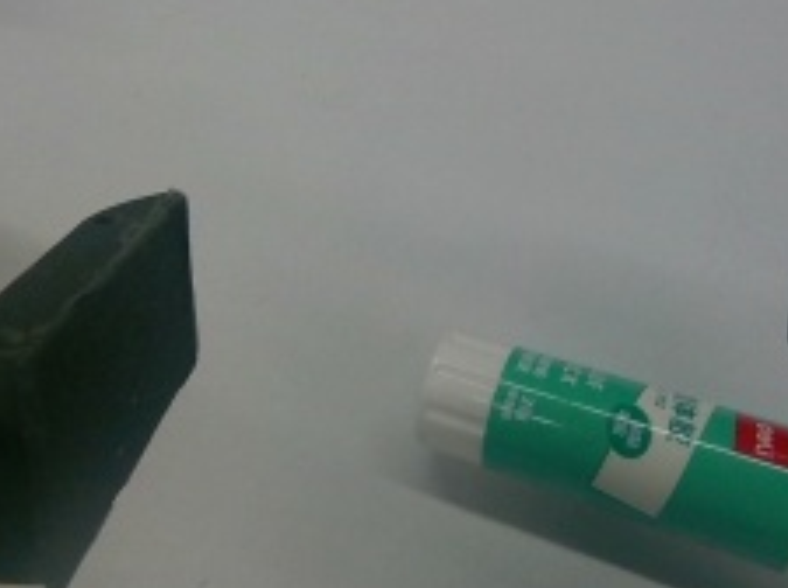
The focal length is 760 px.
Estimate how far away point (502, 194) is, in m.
0.20
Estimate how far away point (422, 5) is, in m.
0.25
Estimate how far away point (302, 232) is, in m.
0.20
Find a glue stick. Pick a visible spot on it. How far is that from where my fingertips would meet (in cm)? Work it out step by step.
Where the fingertips would meet: at (482, 228), depth ≈ 11.2 cm
Glue stick: at (786, 495), depth ≈ 12.8 cm
Forward = object depth - fingertip depth = 12.8 - 11.2 = 1.6 cm
Right of the fingertips ≈ 5.3 cm
Down from the fingertips ≈ 4.6 cm
Total distance = sqrt(forward^2 + right^2 + down^2) = sqrt(1.6^2 + 5.3^2 + 4.6^2) = 7.2 cm
